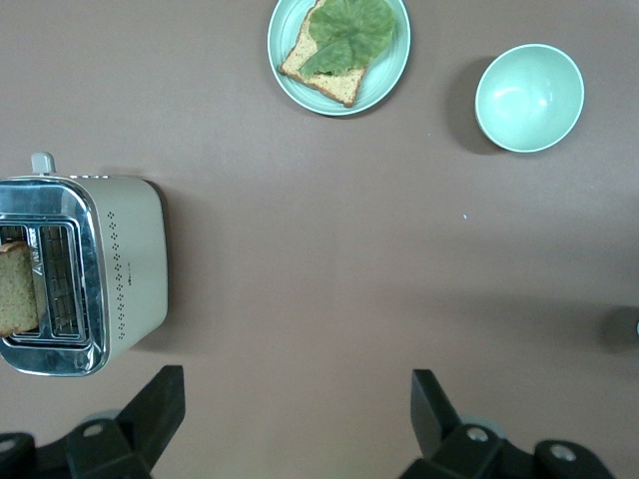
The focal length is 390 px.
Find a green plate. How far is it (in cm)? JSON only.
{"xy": [382, 75], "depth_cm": 55.2}
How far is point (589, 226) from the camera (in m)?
0.569
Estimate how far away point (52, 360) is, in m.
0.493
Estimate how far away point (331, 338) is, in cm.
63.5
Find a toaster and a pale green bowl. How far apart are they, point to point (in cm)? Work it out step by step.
Toaster: pixel (92, 230), depth ≈ 45.0 cm
Pale green bowl: pixel (529, 100), depth ≈ 53.5 cm
Gap in the image plane ≈ 58.8 cm
Depth gap = 53.5 − 45.0 = 8.5 cm
Straight-line distance = √(gap in the image plane² + depth gap²) = √(58.8² + 8.5²) = 59.4 cm
